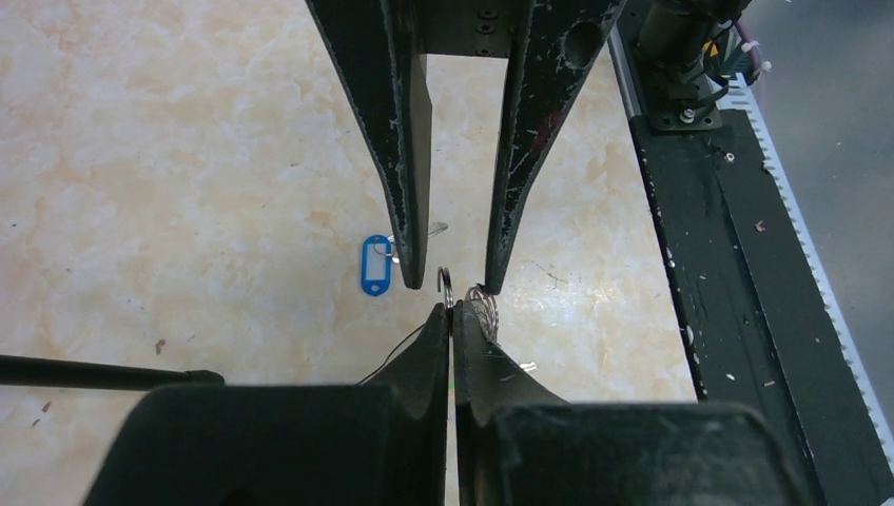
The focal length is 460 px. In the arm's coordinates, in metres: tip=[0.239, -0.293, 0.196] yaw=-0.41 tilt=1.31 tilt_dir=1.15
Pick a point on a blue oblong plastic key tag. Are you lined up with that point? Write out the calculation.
Blue oblong plastic key tag: at (376, 247)
Going straight down, the gripper lands at: (449, 395)
Error right in the picture ≈ -0.057 m
Error up in the picture ≈ 0.111 m
Picture right, in the arm's axes = (cos(yaw), sin(yaw)) = (cos(-0.41), sin(-0.41)) = (0.917, -0.399)
Picture up, in the arm's axes = (-sin(yaw), cos(yaw)) = (0.399, 0.917)
Move = error right × picture right + error up × picture up = -0.057 × (0.917, -0.399) + 0.111 × (0.399, 0.917) = (-0.008, 0.125) m
Target = tip + move = (0.239, -0.293) + (-0.008, 0.125) = (0.231, -0.168) m
Distance to move = √((-0.008)² + 0.125²) = 0.125 m
Lined up (within 0.02 m)? 0.125 ≥ 0.02, so no
